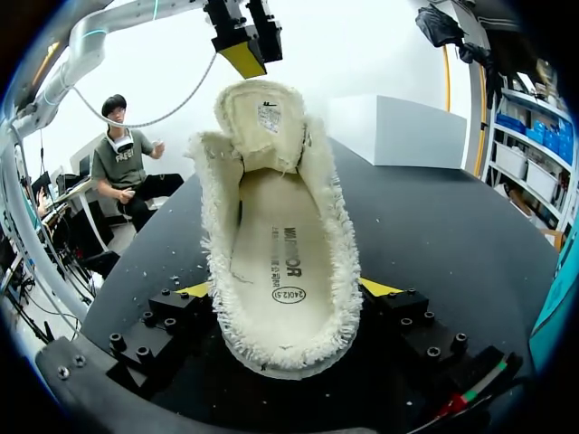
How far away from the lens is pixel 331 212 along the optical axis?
92 mm

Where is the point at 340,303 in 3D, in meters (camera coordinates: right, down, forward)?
(0.020, 0.035, 0.069)

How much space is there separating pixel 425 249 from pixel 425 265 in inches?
0.88

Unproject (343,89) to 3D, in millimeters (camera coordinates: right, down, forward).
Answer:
(407, -979, 1222)

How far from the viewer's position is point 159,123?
1.24 m

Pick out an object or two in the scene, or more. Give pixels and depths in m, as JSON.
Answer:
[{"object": "tongue", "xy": [263, 112], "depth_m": 0.142}, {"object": "printed insole", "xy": [285, 262], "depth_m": 0.114}]

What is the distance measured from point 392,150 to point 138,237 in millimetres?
448

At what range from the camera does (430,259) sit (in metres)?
0.13

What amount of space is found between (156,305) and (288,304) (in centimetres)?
6.4

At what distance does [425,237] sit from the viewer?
158 mm

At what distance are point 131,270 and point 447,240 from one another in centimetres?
32.2

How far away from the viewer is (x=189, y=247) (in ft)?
0.54

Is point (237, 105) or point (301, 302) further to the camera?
point (237, 105)

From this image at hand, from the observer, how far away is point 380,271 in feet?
0.43

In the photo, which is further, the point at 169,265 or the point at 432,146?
the point at 432,146

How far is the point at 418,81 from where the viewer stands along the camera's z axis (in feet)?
3.64

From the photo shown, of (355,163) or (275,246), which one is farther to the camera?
(355,163)

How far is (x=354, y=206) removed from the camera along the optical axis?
0.714 feet
